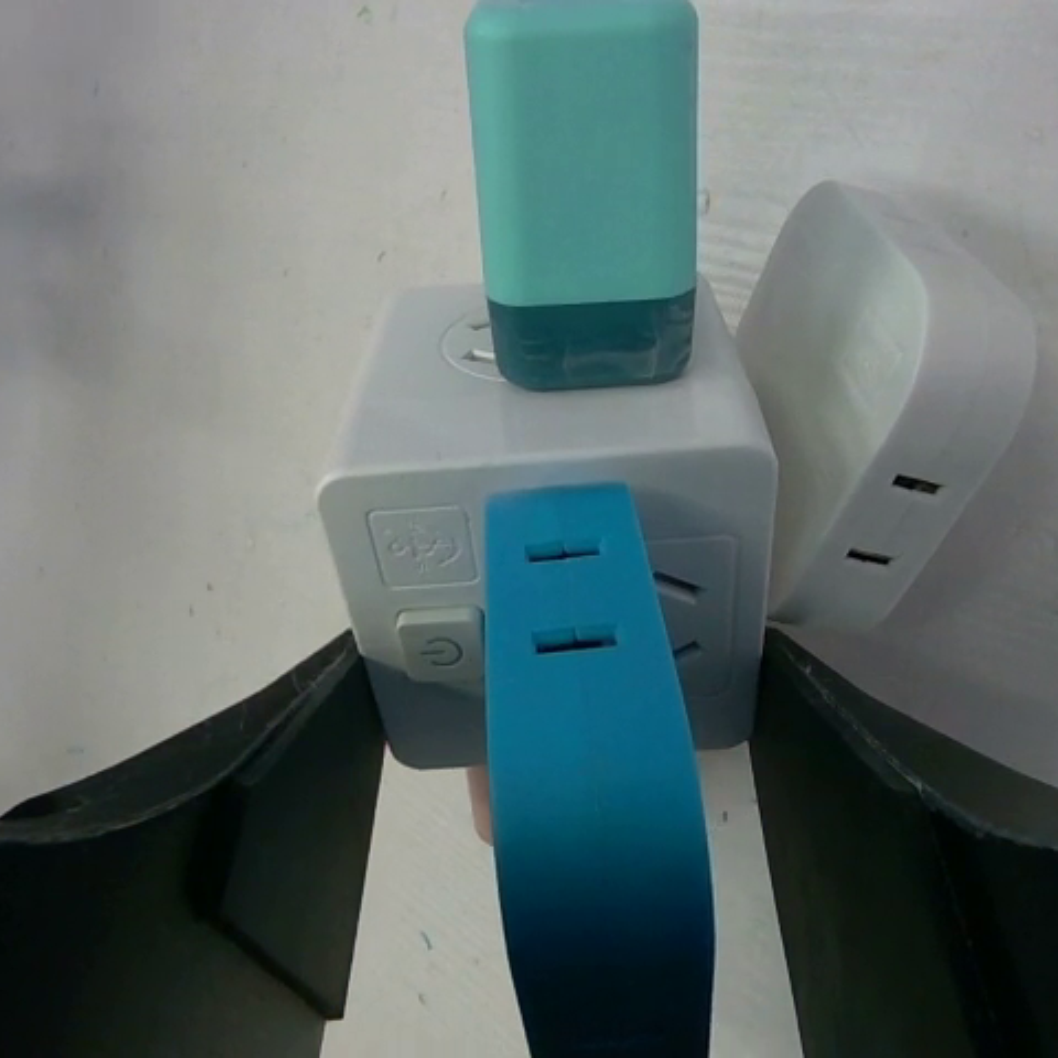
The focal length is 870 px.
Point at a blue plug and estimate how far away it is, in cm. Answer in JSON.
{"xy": [594, 772], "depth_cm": 8.0}
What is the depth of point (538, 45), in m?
0.094
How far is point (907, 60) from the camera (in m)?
0.158
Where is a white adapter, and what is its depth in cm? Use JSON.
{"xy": [891, 422], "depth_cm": 11.5}
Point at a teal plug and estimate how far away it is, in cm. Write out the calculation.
Position in the image: (583, 186)
Edges: (477, 195), (697, 195)
Size in pixels = 697 − 477 = 220 px
Actual size ≈ 2.7 cm
Depth = focal length × actual size / size in pixels = 870 × 2.7 / 220 = 10.7 cm
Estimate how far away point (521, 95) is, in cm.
9.7
